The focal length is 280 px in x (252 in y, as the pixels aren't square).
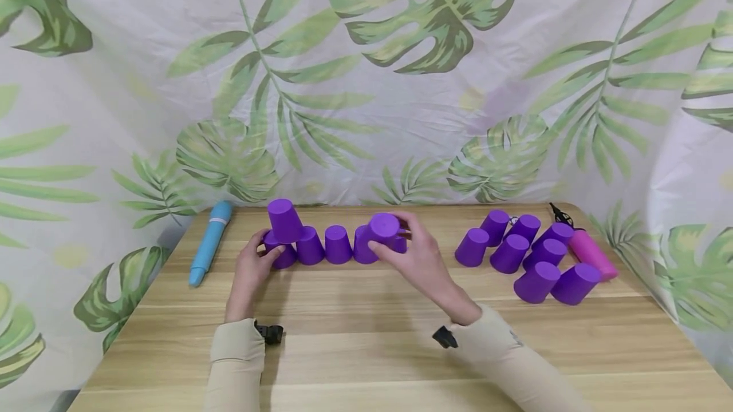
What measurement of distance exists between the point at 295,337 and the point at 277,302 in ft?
0.291

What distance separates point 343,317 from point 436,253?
0.824 ft

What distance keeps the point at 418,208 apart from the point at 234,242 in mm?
464

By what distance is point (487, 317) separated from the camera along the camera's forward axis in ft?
1.144

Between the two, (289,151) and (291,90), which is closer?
(291,90)

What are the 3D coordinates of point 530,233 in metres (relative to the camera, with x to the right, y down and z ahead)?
(0.322, 0.063, 0.594)

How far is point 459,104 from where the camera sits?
558 mm

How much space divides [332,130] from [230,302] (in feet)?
1.323

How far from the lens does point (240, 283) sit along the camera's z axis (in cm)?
45.4

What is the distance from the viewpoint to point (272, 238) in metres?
0.541

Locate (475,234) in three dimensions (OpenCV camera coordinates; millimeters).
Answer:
(194, 64, 562)

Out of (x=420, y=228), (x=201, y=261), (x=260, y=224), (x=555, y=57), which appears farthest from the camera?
(x=260, y=224)

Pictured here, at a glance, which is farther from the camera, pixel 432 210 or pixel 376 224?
pixel 432 210

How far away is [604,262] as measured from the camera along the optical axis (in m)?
0.577

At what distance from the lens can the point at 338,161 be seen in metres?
0.645

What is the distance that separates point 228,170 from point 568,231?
750mm

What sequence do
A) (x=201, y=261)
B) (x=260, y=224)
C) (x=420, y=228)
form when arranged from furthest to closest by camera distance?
(x=260, y=224) → (x=201, y=261) → (x=420, y=228)

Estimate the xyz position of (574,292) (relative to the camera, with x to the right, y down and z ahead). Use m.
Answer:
(0.361, 0.177, 0.515)

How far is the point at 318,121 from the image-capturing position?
0.570 meters

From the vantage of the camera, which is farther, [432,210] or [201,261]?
[432,210]

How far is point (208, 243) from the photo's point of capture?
0.603 m

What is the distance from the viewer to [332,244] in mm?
575

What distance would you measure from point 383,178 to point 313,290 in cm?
32.6
